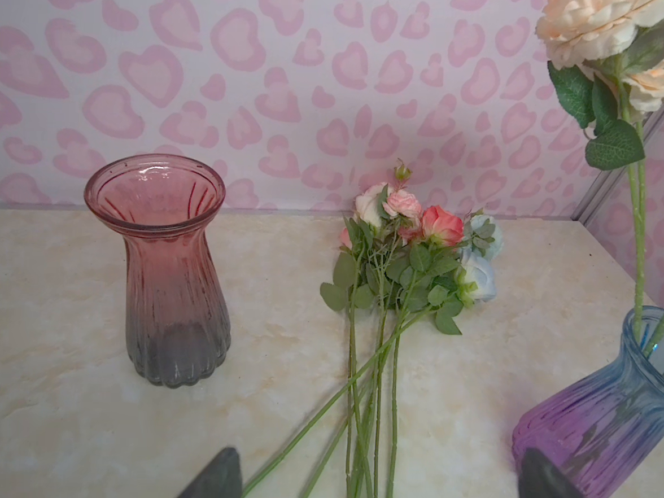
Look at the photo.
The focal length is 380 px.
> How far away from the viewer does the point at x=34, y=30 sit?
0.490 m, roughly.
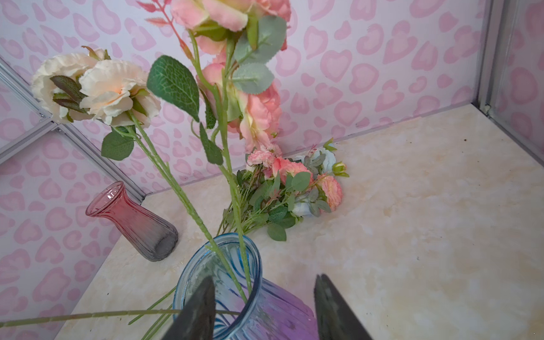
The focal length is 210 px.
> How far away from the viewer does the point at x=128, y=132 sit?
0.242 m, roughly.
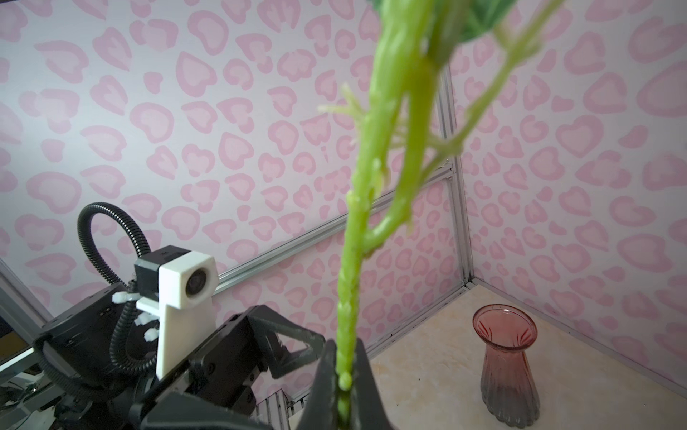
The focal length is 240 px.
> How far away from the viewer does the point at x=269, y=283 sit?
0.640 m, roughly.
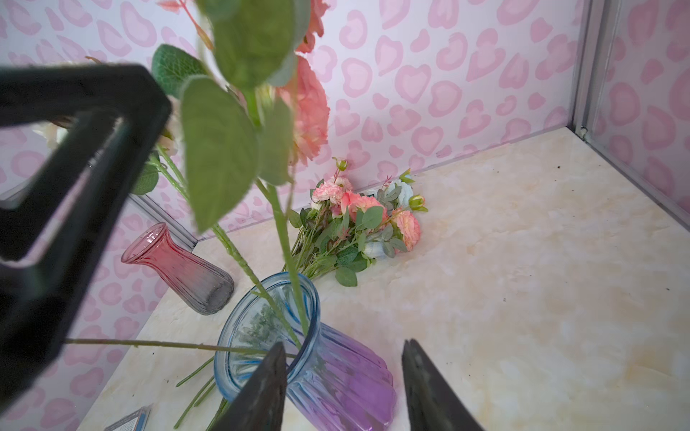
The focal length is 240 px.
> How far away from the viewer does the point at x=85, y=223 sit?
0.065 m, roughly.
